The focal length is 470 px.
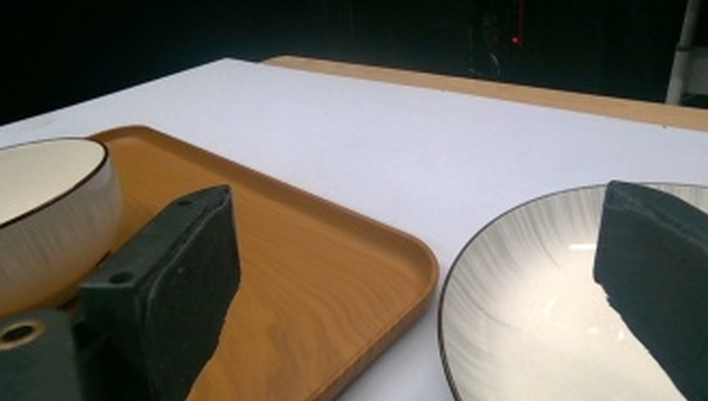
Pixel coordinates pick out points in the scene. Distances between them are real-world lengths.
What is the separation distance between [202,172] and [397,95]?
21.2cm

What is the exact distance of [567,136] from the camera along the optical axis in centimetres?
34.3

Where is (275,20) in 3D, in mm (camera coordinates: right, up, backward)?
(-239, 554, -1420)

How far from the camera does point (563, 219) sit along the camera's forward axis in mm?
216

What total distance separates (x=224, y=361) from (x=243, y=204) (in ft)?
0.427

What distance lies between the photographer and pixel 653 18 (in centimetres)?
141.8

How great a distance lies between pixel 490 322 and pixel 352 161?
19.4 centimetres

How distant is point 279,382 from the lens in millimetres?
186

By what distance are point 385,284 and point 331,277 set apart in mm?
28

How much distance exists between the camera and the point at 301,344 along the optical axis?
0.661 feet

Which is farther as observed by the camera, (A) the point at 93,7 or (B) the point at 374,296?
(A) the point at 93,7

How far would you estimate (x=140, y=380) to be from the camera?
65 mm

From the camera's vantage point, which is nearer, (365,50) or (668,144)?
(668,144)

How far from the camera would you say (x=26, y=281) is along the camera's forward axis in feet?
0.713

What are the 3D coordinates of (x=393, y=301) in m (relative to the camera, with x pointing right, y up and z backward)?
(0.018, -0.046, -0.215)

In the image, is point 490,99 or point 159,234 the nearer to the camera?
point 159,234

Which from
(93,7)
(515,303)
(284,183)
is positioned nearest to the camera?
(515,303)

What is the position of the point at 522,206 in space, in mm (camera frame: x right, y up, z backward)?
(79, -3, -215)

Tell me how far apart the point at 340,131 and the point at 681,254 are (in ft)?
1.143

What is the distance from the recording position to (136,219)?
31.3cm

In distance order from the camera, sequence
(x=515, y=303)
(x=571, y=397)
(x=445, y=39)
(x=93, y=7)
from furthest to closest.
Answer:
1. (x=445, y=39)
2. (x=93, y=7)
3. (x=515, y=303)
4. (x=571, y=397)

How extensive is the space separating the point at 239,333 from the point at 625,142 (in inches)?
11.29

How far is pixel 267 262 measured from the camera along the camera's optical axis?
25.4 cm
